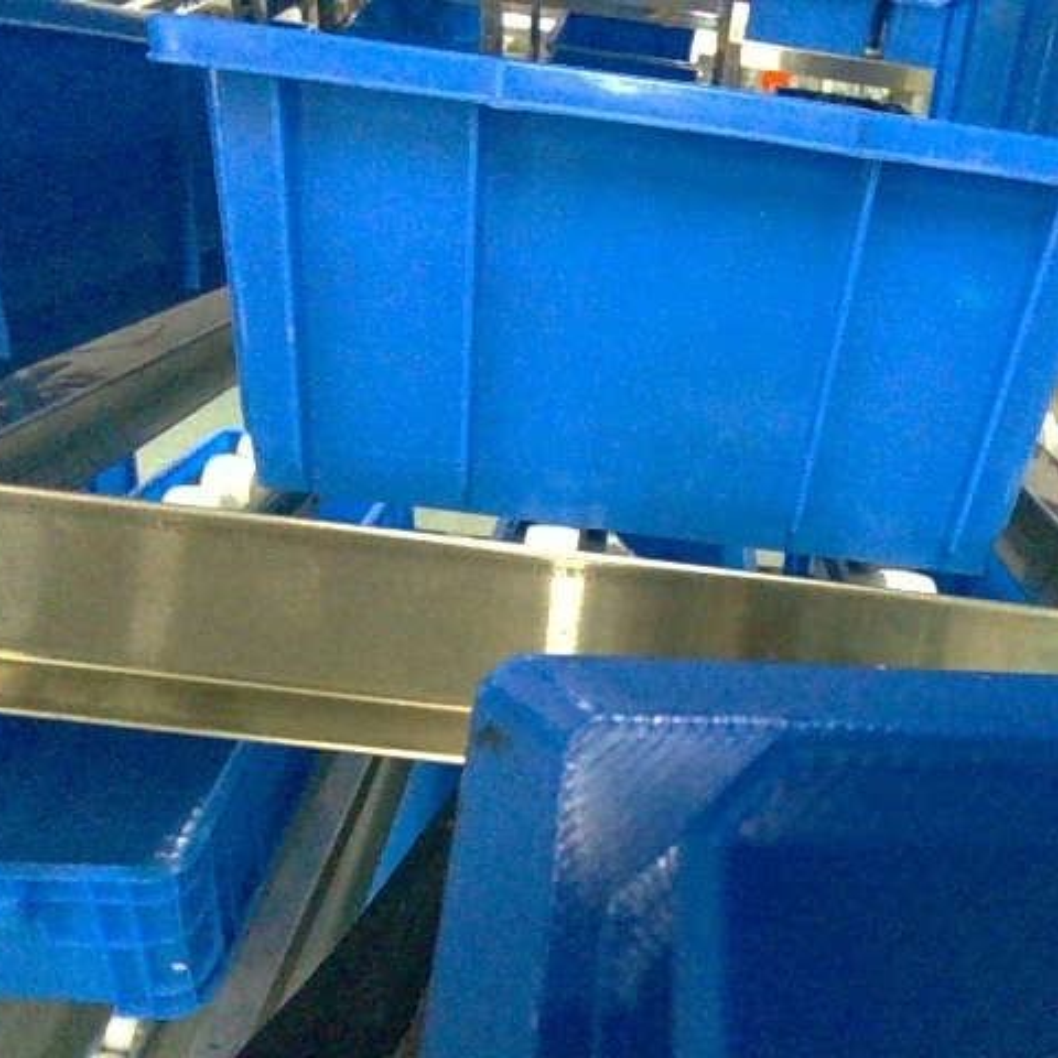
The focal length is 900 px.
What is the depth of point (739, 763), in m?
0.068
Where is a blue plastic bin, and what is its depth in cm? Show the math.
Position in the image: (649, 307)
Opposite edges: (610, 527), (670, 83)
Size in pixels = sqrt((670 - 610)**2 + (527 - 83)**2) = 448 px
True size ~ 16.1 cm
Distance from the camera = focal length * true size / size in pixels = 900 * 16.1 / 448 = 32.3 cm
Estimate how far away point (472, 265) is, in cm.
31.1
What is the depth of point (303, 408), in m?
0.339
